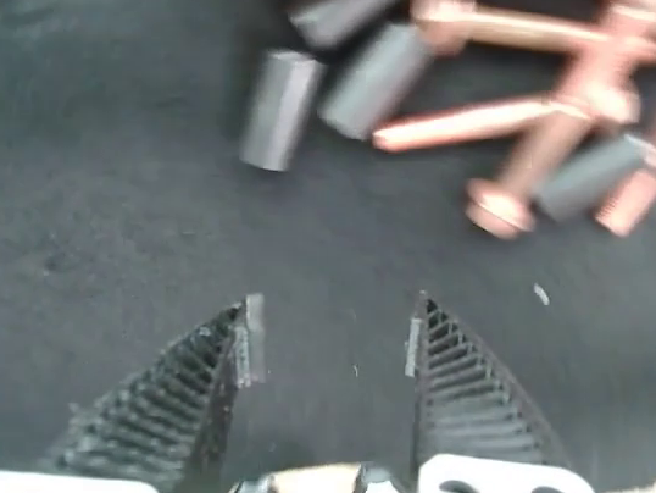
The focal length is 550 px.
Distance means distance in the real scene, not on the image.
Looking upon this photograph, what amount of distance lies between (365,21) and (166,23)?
5.7 cm

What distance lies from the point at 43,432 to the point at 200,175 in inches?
5.13

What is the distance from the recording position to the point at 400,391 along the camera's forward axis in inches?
8.63

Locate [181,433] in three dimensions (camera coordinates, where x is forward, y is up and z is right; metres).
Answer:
(0.089, -0.030, -0.024)

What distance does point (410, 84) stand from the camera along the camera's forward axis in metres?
0.169

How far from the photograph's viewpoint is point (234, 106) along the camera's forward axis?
0.552 ft

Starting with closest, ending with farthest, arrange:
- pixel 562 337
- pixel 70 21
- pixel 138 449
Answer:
pixel 138 449, pixel 70 21, pixel 562 337

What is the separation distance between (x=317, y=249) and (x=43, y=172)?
3.64 inches

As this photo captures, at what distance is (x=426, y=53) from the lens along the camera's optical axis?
0.535 feet

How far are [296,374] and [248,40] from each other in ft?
0.400

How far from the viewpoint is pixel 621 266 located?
0.649ft

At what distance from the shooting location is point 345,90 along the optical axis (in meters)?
0.165

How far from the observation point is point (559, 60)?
0.558ft

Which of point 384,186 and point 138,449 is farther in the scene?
point 384,186

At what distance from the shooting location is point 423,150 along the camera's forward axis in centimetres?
17.8

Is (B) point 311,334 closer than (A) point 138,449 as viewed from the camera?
No

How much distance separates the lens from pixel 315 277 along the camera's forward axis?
0.195 meters

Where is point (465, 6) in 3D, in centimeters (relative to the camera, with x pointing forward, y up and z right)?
(15.9, 6.8, 3.9)

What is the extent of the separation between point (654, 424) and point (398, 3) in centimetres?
19.1

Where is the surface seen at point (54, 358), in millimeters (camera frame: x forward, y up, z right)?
(206, -42, -103)

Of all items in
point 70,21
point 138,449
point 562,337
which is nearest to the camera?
point 138,449

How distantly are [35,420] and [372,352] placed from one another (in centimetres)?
13.7

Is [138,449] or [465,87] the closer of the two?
[138,449]
